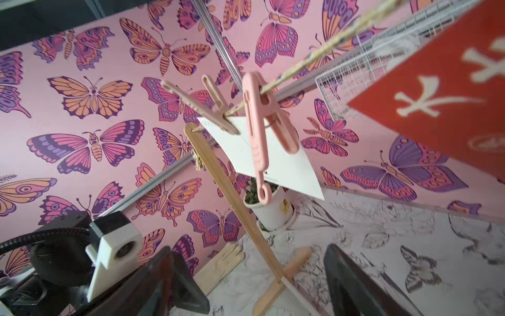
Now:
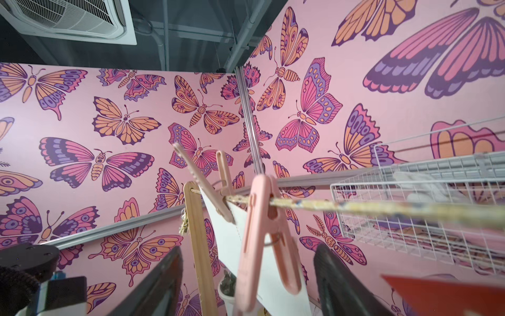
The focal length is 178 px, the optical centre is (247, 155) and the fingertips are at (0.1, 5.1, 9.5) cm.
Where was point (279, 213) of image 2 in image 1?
[270, 99]
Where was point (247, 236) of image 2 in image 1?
[250, 125]
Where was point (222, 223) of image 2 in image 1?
[229, 137]
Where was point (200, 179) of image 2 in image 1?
[197, 106]
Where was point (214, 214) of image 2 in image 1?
[219, 133]
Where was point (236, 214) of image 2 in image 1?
[238, 124]
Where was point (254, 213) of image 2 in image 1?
[250, 105]
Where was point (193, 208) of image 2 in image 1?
[201, 146]
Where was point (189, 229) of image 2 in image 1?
[204, 164]
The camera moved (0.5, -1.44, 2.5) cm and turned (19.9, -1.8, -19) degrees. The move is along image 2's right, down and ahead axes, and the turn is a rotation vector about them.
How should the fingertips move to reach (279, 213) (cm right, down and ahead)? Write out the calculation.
In image 1: (270, 99)
Lens distortion: small, but non-square pixels can throw off triangulation
Depth ≈ 9.1 cm
Right of the camera ≈ 1.6 cm
Down from the camera ≈ 2.8 cm
From the fingertips = (right, down, depth) - fingertips = (1.6, 2.8, 9.1) - (0.1, 5.1, 9.5) = (1.5, -2.3, -0.4) cm
If I closed now, would that point be between the fingertips? no
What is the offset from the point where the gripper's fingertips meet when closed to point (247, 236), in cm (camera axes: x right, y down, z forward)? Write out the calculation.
In image 1: (250, 125)
Lens distortion: small, but non-square pixels can throw off triangulation
Depth ≈ 8.7 cm
Right of the camera ≈ 0.0 cm
Down from the camera ≈ 3.7 cm
From the fingertips = (right, down, depth) - fingertips = (0.0, 3.7, 8.7) - (0.1, 5.1, 9.5) = (-0.1, -1.4, -0.8) cm
If I closed now, would that point be between the fingertips? maybe
